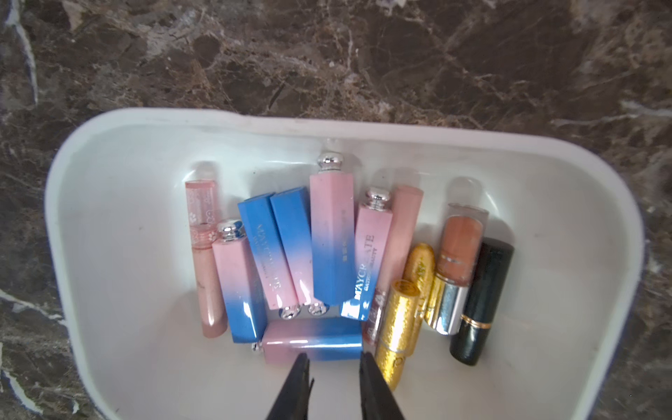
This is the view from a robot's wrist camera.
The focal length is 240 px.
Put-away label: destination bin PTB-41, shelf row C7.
From this vantage point, how far off is the pink-and-blue lipstick seen at <313, 341>? A rough figure will do.
It's roughly 0.16 m from the lens.
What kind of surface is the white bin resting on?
A dark, marbled surface
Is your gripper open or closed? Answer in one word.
Open
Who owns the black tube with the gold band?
I can't tell from the photo who owns it.
what length is the pink-and-blue lipstick seen at <313, 341>
A rough figure will do.
0.07 m end to end.
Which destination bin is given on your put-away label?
PTB-41
